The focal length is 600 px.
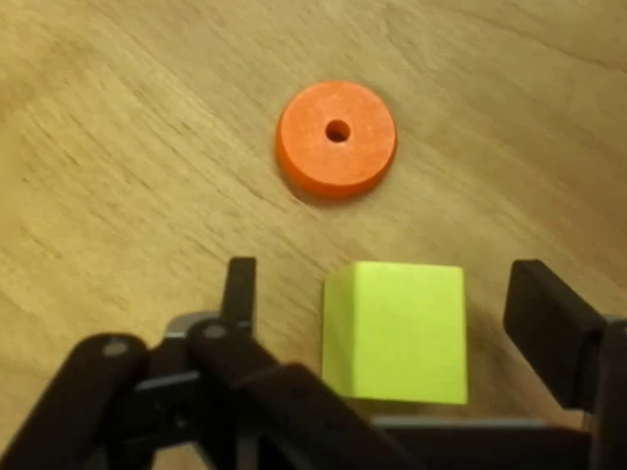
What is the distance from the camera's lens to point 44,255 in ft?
0.579

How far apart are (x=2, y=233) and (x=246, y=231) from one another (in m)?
0.074

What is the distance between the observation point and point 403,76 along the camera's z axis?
0.660ft

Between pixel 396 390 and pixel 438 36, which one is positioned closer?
pixel 396 390

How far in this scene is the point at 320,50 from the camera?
0.201 metres

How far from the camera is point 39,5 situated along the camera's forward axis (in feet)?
0.641

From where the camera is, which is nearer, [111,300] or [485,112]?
[111,300]

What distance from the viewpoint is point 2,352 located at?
6.66 inches

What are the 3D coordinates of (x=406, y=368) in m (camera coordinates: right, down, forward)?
(0.023, 0.033, 0.151)

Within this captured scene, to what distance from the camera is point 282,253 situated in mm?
184

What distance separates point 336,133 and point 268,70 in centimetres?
3.2

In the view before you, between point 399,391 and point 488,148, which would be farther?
point 488,148

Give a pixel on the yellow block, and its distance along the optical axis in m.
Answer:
[402,333], 0.153 m

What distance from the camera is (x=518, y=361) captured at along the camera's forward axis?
182 mm

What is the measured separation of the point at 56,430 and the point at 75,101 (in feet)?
0.423

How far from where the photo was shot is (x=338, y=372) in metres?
0.160

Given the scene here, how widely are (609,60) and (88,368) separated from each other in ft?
0.635

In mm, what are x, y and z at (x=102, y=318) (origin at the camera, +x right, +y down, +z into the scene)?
(-62, 25, 174)
